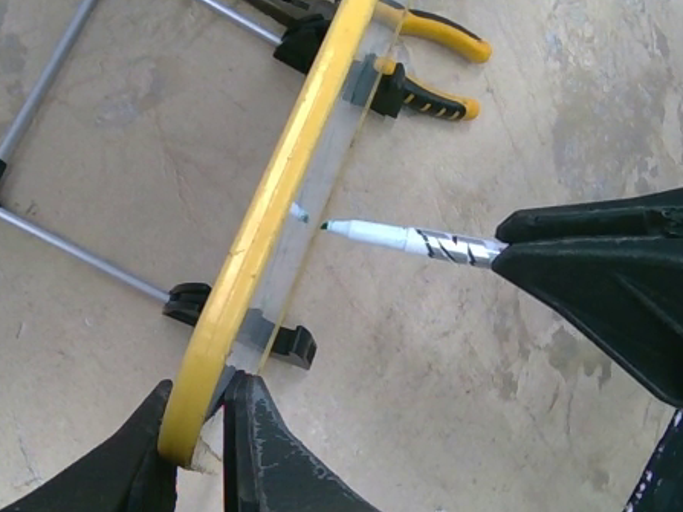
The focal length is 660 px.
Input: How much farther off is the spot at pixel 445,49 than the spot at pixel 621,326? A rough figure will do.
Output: 7 inches
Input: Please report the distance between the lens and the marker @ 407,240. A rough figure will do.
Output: 10 inches
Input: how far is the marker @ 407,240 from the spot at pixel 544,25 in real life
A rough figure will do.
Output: 10 inches
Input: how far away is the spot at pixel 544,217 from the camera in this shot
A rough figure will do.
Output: 9 inches
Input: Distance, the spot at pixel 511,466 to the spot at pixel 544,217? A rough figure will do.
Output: 7 inches
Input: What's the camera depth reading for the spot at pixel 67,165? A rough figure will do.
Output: 12 inches
